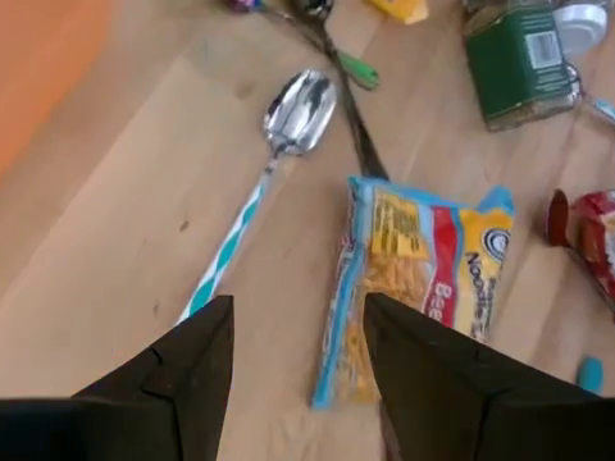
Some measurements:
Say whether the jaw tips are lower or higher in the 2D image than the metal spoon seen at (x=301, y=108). lower
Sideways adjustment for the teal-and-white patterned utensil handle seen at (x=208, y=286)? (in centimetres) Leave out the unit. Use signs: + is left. 3.8
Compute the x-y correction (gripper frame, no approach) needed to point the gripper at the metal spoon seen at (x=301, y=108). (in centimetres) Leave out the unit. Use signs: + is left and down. (-1.6, -4.2)
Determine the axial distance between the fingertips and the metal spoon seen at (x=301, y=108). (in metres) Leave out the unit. 0.168
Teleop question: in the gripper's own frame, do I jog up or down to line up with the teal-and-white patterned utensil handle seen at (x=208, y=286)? down
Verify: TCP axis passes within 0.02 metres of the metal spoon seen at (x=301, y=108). no
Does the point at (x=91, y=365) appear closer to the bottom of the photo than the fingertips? yes
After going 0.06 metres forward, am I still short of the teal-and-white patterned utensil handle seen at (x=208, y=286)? yes
